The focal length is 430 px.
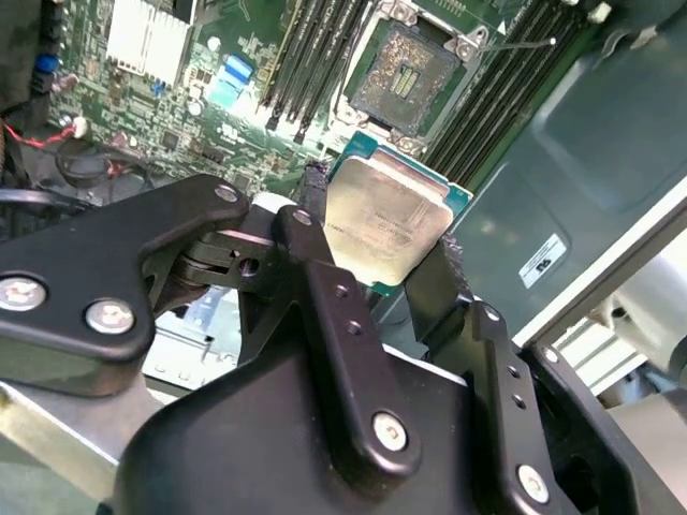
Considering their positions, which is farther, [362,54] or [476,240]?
[476,240]

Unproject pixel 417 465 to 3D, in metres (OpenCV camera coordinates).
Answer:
(0.011, 0.030, 0.060)

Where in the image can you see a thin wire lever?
(525, 46)

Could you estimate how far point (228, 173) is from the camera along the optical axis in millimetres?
326

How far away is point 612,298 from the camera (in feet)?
1.217

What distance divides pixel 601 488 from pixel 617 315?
35.7 centimetres

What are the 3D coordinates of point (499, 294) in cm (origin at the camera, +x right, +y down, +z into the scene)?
(9.3, 2.3, 25.1)

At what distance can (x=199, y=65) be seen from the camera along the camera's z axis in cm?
28.1

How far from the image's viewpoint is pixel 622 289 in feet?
1.183

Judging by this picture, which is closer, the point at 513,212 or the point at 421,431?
the point at 421,431

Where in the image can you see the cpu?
[389, 219]

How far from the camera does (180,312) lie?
0.317 meters

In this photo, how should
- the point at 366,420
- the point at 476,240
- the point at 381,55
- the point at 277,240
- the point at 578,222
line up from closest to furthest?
1. the point at 366,420
2. the point at 277,240
3. the point at 578,222
4. the point at 381,55
5. the point at 476,240

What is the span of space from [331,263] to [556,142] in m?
0.225

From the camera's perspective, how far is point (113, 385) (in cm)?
6.1

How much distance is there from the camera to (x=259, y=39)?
27.1cm

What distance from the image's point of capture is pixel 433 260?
14.6 centimetres

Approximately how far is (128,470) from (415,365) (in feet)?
0.186
